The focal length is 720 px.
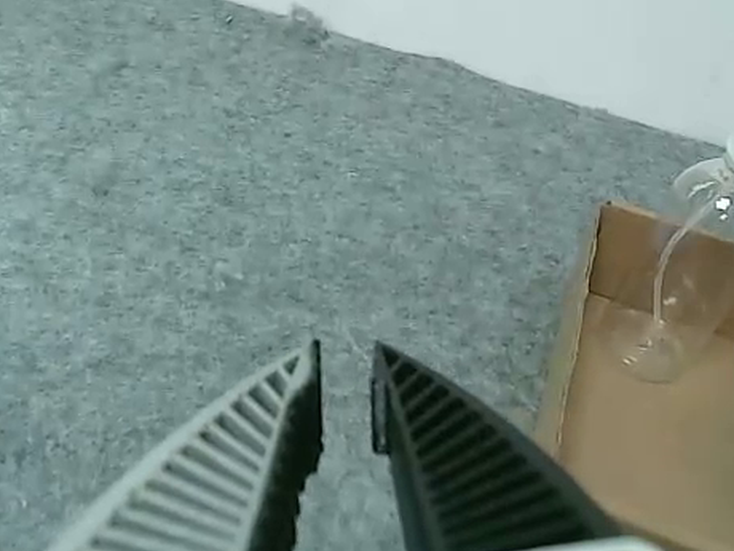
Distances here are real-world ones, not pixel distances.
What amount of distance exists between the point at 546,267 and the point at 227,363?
16.3cm

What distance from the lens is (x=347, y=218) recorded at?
0.350 metres

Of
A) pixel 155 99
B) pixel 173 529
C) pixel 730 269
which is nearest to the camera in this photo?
pixel 173 529

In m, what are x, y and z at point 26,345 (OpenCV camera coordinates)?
(-0.129, 0.026, 0.283)

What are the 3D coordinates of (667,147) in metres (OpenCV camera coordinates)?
(0.191, -0.081, 0.446)

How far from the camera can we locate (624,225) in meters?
0.313

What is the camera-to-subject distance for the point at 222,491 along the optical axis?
3.70 inches

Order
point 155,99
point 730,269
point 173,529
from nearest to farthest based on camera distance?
1. point 173,529
2. point 730,269
3. point 155,99

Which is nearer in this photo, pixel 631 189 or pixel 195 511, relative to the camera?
pixel 195 511

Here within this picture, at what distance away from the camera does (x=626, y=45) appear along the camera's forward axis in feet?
1.502

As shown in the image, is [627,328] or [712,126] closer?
[627,328]

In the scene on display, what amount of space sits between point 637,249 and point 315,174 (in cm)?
16.1

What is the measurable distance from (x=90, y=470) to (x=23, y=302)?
82 millimetres

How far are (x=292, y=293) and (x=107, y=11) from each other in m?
0.256

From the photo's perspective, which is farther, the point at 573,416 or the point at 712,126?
the point at 712,126

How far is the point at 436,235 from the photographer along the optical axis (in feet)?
1.162

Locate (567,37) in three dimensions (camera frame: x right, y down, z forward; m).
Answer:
(0.134, -0.159, 0.469)

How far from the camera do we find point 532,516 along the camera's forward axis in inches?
3.40

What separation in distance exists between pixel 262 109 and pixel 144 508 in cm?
33.2

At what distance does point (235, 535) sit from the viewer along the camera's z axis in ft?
0.284

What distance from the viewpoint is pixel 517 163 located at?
39.8cm

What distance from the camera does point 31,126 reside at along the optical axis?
1.227 ft

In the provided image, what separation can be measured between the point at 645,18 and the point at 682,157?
3.58 inches
